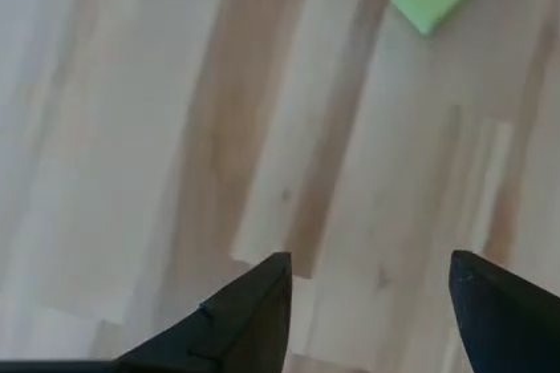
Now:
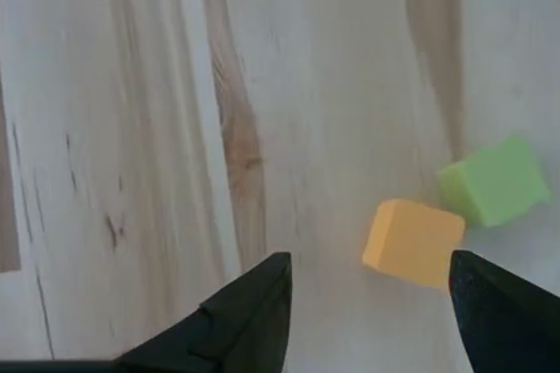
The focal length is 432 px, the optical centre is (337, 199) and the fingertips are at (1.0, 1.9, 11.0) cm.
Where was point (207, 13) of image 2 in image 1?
[511, 145]
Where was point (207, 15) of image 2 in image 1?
[511, 146]
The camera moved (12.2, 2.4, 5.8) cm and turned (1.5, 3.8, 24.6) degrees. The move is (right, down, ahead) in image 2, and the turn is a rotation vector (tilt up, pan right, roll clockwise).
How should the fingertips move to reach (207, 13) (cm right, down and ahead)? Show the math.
Same point in image 1: (511, 145)
Lens distortion: small
Without the rotation = (511, 145) rotated by (-1.5, -3.8, -24.6) degrees = (444, 97)
Shift in x = 444 - 207 = 237 px
Pixels from centre = 444 - 337 = 107 px
Depth = (focal length * move right - pixels from centre * move ahead) / shift = (432 * 12.2 - 107 * 5.8) / 237 = (5270.4 - 620.6) / 237 = 4649.8 / 237 = 19.6 cm
Right of the camera = (x - centre x) * depth / focal length = (207 - 337) * 19.6 / 432 = -5.9 cm
Down from the camera = (y - centre y) * depth / focal length = (13 - 199) * 19.6 / 432 = -8.4 cm
Offset = (right, down, depth) - fingertips = (-5.9, -8.4, 19.6) - (1.0, 1.9, 11.0) = (-6.9, -10.3, 8.6) cm
Would closing now pinch that exact spot? no
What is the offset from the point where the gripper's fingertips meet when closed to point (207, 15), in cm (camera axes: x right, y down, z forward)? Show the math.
Same point in image 1: (511, 146)
Lens distortion: small
Without the rotation = (511, 146) rotated by (-1.5, -3.8, -24.6) degrees = (444, 98)
Shift in x = 444 - 207 = 237 px
Pixels from centre = 444 - 337 = 107 px
Depth = (focal length * move right - pixels from centre * move ahead) / shift = (432 * 12.2 - 107 * 5.8) / 237 = (5270.4 - 620.6) / 237 = 4649.8 / 237 = 19.6 cm
Right of the camera = (x - centre x) * depth / focal length = (207 - 337) * 19.6 / 432 = -5.9 cm
Down from the camera = (y - centre y) * depth / focal length = (15 - 199) * 19.6 / 432 = -8.3 cm
Offset = (right, down, depth) - fingertips = (-5.9, -8.3, 19.6) - (1.0, 1.9, 11.0) = (-6.9, -10.2, 8.6) cm
Would closing now pinch that exact spot? no
